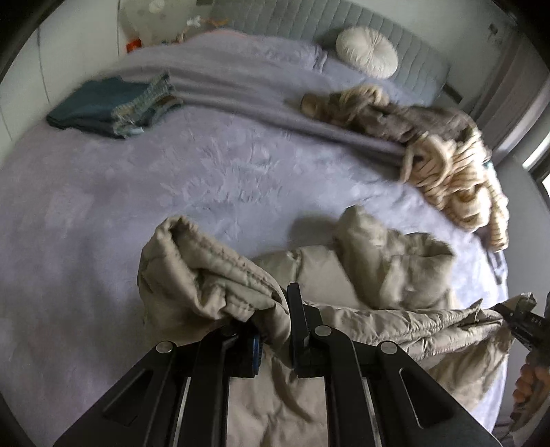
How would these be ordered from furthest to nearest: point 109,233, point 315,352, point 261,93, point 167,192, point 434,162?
point 261,93 > point 434,162 > point 167,192 > point 109,233 > point 315,352

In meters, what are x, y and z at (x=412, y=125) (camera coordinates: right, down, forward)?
(0.274, -0.222, 0.323)

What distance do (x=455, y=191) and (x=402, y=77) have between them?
925 mm

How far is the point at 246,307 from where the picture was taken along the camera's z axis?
0.08 metres

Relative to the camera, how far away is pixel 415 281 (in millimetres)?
240

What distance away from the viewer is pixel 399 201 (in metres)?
0.39

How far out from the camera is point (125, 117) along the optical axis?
26.8cm

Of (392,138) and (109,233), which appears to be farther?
(392,138)

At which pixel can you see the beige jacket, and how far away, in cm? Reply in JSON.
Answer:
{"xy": [371, 272], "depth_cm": 22.3}

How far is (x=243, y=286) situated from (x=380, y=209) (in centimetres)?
34.9

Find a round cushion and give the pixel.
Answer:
(366, 51)

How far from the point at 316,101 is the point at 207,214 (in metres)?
0.37

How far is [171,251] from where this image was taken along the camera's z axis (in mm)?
74

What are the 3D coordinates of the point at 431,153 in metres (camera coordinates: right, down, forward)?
(0.311, -0.163, 0.321)

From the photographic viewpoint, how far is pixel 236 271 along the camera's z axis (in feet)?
0.26

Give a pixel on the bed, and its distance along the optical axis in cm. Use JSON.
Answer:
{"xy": [103, 213], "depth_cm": 21.3}

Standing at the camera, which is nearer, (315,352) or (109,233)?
(315,352)

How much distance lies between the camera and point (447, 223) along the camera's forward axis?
0.41 m

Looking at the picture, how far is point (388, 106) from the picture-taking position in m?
0.33

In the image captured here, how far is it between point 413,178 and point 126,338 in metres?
0.57
